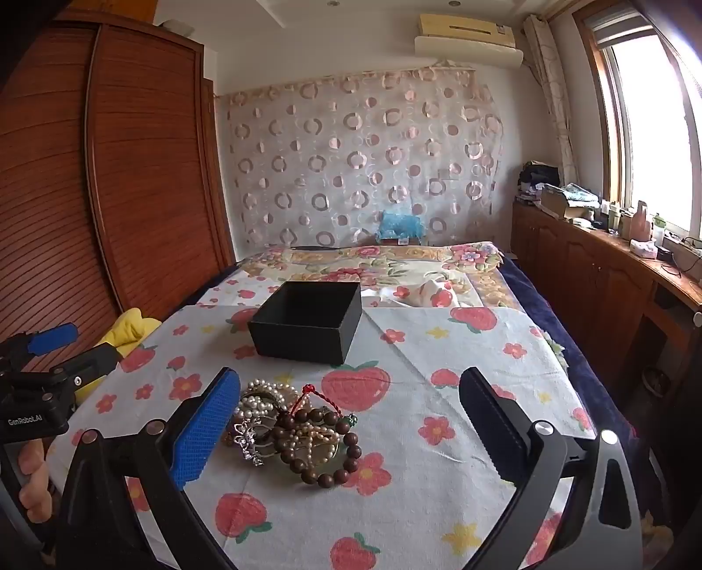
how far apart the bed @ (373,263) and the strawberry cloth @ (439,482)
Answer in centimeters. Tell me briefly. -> It comes to 121 centimetres.
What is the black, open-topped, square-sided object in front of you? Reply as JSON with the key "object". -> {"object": "box"}
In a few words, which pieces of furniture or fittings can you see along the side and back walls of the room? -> Wardrobe, curtains, air conditioner, wooden cabinets
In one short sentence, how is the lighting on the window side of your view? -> The window is so bright that it is washed out to white.
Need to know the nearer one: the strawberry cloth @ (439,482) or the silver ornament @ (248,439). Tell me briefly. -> It looks like the strawberry cloth is nearer.
